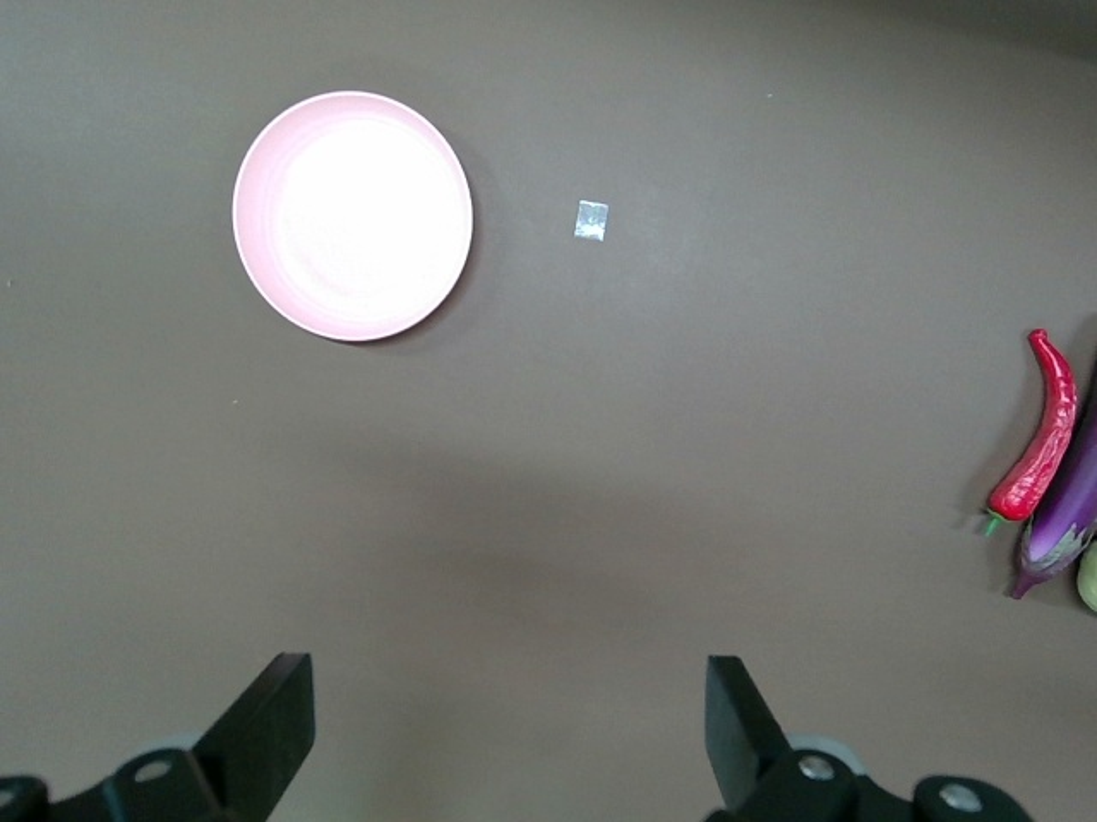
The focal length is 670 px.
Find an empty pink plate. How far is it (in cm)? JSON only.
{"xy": [353, 216], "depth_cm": 55.6}
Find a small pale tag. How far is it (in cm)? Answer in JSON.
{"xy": [593, 220], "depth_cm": 55.3}
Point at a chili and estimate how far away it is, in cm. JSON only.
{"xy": [1055, 432], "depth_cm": 53.6}
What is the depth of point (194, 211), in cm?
56.6
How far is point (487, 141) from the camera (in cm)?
54.9
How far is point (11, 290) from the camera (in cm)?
58.2
